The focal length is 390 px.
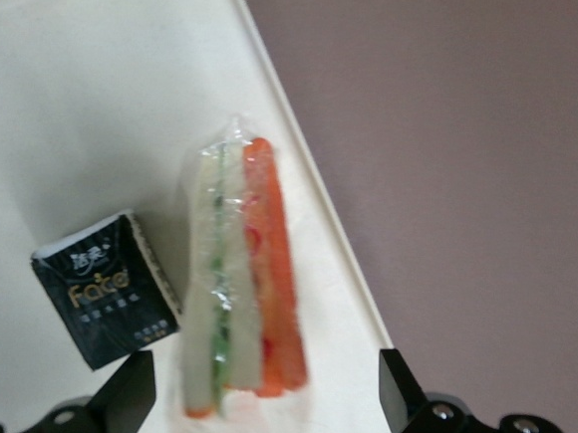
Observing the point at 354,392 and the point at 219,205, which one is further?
the point at 354,392

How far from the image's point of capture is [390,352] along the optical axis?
0.131 meters

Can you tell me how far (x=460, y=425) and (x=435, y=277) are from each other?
0.617 feet

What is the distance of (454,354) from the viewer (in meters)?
0.273

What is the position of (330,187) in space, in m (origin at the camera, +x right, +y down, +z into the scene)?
(0.027, -0.019, 0.250)

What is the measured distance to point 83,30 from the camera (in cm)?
22.0

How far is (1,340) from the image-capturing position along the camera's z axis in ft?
0.746

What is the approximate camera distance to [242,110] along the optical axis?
0.235 m

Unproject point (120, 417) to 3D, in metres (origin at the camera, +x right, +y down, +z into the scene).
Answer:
(-0.050, 0.059, 0.112)

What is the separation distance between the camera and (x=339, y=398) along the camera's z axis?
26.1cm

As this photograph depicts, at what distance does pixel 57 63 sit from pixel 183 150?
85mm

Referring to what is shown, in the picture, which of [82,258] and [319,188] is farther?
[319,188]

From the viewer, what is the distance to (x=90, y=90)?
0.731 ft

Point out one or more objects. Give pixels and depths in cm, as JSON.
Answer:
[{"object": "small black box", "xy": [107, 290], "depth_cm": 20.1}, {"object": "sandwich", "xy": [241, 282], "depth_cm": 19.2}]

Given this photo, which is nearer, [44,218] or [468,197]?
[44,218]

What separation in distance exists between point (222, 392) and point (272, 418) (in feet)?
0.292

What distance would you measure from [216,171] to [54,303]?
0.357 feet

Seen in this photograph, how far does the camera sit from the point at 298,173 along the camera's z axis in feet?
0.801
